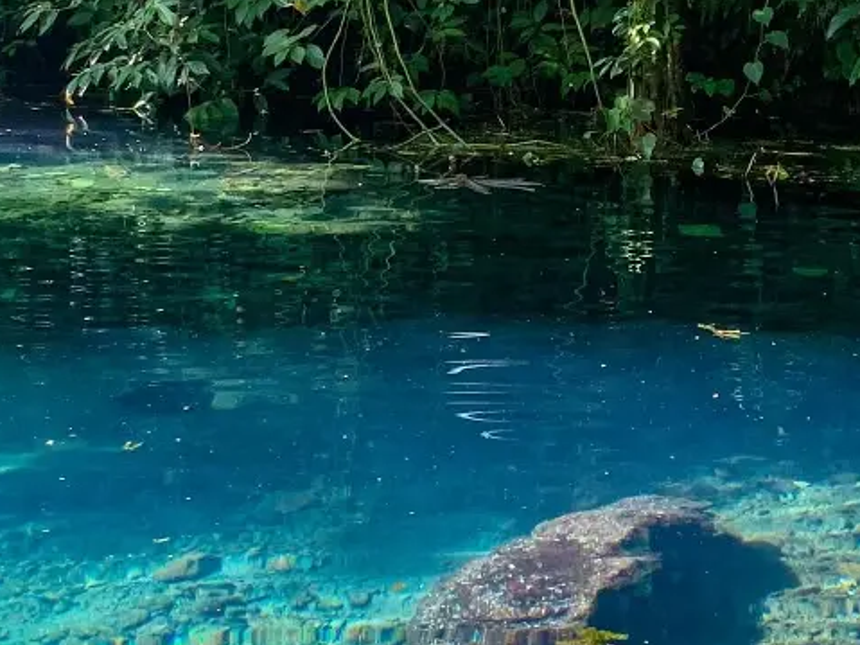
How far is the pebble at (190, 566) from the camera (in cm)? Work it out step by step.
Edges: (153, 572), (220, 561)
Physical size ≈ 11.2 cm
Size in the image = √((220 - 153)² + (572 - 561)²) = 68 px
Focal length ≈ 1680 px
Distance from the camera = focal length × physical size / size in the image = 1680 × 11.2 / 68 = 276.7 cm
